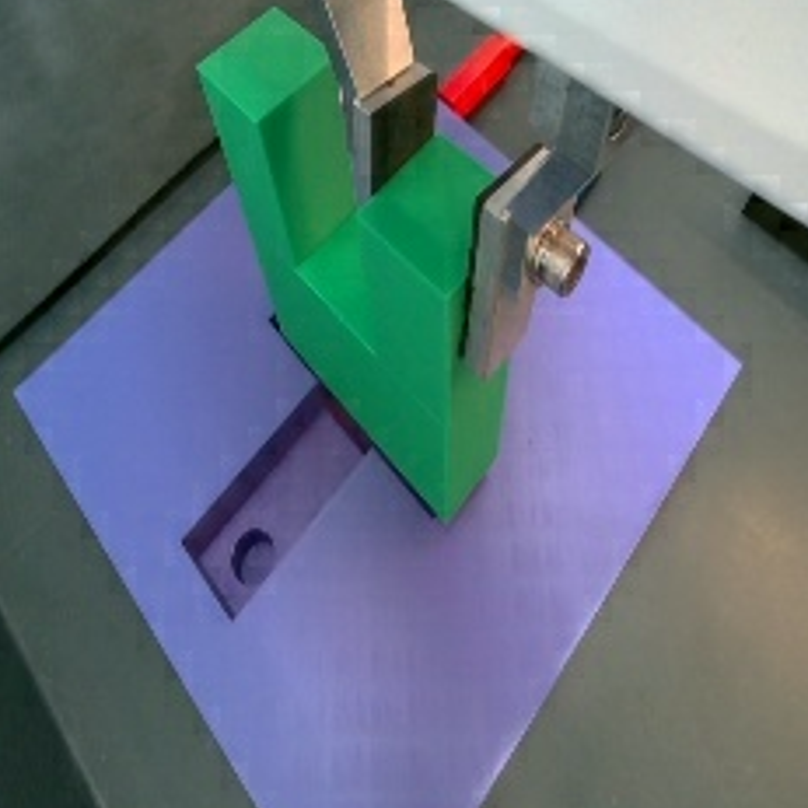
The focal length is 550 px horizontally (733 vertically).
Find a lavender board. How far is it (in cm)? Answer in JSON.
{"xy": [383, 676], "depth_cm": 19.9}
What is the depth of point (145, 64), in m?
0.332
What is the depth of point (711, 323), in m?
0.307
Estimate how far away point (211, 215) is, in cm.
27.6
